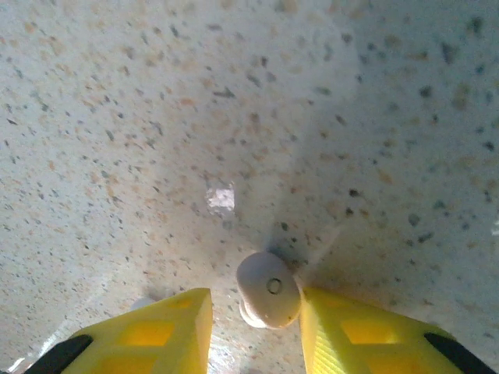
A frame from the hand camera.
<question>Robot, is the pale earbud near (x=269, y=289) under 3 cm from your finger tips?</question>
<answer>Yes</answer>
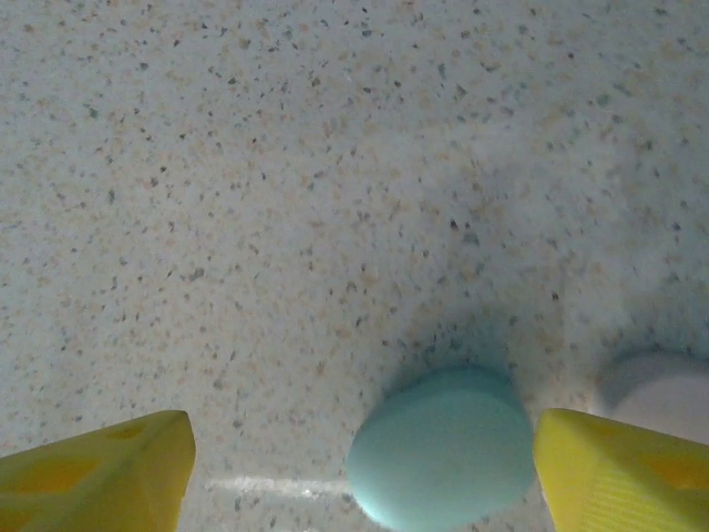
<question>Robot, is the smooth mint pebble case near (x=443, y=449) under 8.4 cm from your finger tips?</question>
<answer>Yes</answer>
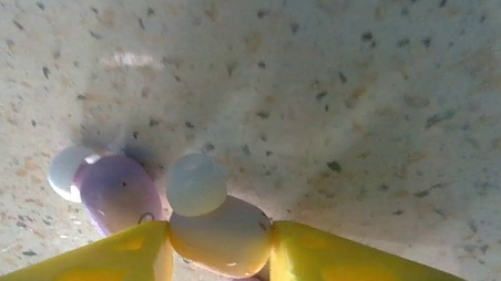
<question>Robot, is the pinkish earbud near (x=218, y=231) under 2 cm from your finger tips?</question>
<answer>Yes</answer>
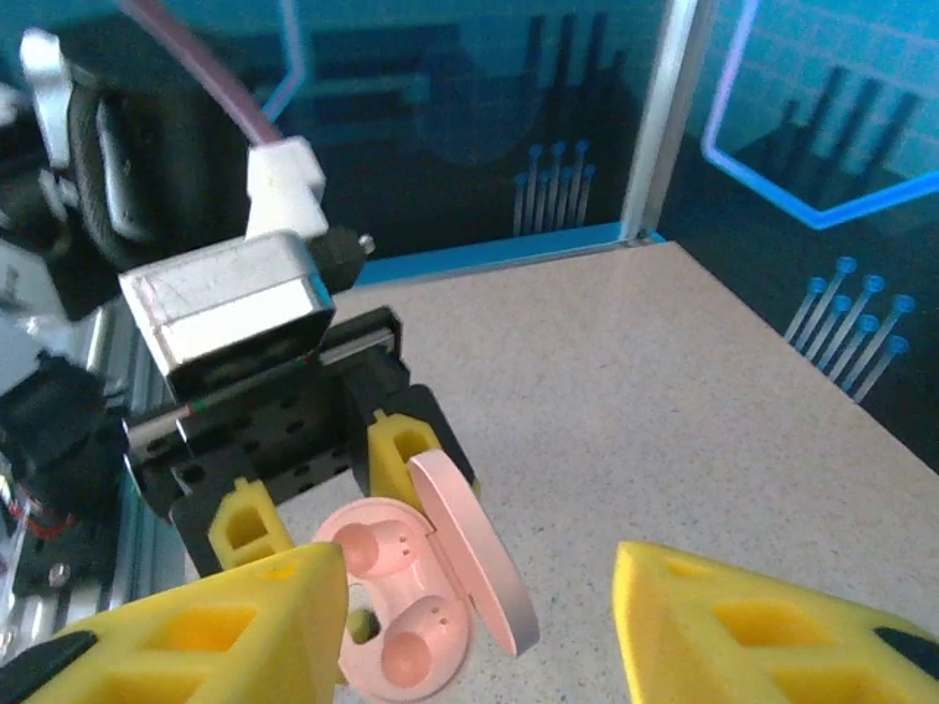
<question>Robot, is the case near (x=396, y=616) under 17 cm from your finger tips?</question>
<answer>Yes</answer>
